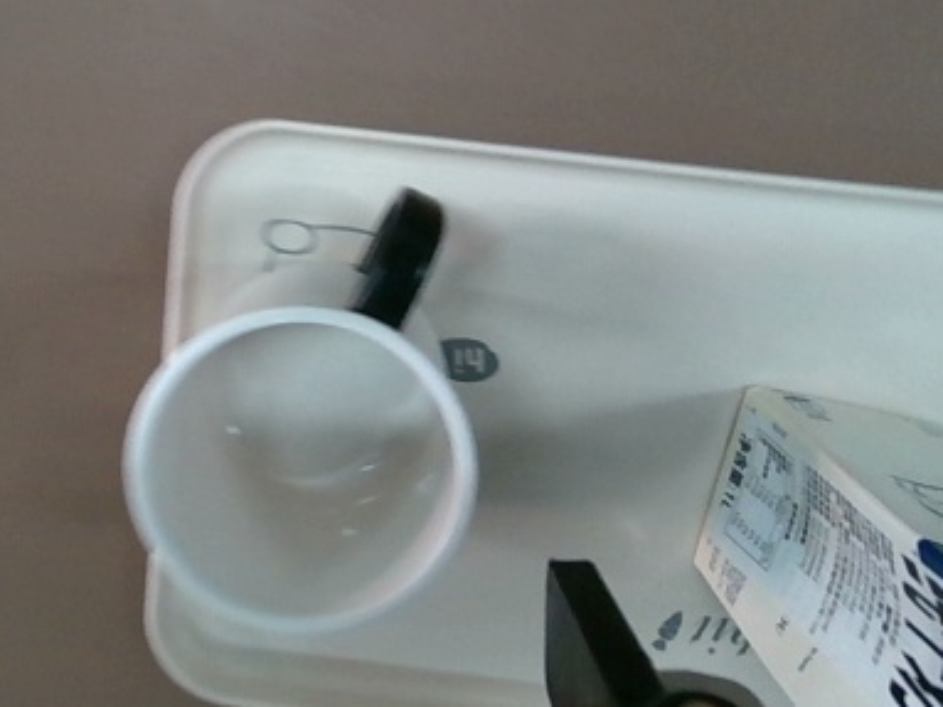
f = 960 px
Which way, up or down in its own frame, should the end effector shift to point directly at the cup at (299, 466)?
down

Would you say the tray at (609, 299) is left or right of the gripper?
right

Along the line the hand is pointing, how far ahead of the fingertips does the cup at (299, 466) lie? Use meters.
approximately 0.183 m

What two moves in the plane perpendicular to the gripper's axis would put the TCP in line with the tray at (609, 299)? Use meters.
right 0.107 m; up 0.021 m

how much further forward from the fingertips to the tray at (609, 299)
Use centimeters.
approximately 17.2 cm

